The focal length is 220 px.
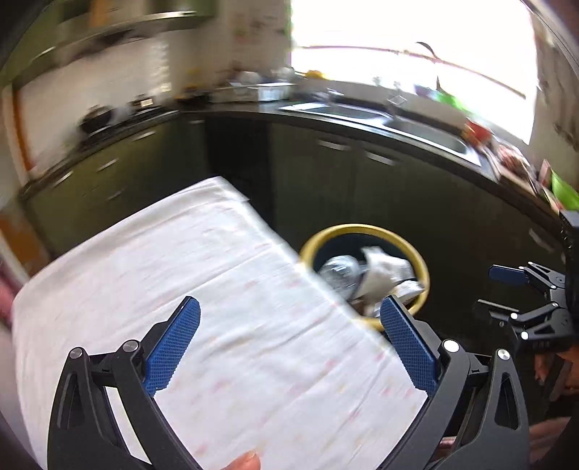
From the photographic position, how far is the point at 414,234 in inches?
26.29

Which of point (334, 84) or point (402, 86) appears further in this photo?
point (334, 84)

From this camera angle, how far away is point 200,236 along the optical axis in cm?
35.9

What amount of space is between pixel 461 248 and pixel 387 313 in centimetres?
68.4

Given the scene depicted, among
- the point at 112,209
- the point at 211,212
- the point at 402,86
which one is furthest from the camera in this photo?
the point at 112,209

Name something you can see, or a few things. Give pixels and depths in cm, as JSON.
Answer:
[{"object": "snack packet", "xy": [409, 287], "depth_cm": 33.0}, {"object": "white tablecloth", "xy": [181, 260], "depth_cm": 31.8}]

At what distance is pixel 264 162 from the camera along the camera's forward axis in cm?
99.0

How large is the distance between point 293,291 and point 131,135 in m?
1.474

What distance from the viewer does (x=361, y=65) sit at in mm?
926

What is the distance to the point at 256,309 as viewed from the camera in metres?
0.258

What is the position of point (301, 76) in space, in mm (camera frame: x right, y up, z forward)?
(91, 1012, 1124)

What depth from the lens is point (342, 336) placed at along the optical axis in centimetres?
22.9

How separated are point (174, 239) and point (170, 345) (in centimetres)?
31.7

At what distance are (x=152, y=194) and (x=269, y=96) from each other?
103.0 cm

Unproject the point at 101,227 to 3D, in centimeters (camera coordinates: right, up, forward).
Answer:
(-126.6, 7.4, 113.1)

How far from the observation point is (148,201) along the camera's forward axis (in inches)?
53.42

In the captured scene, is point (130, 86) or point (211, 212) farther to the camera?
point (130, 86)

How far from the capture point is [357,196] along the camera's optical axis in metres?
0.756
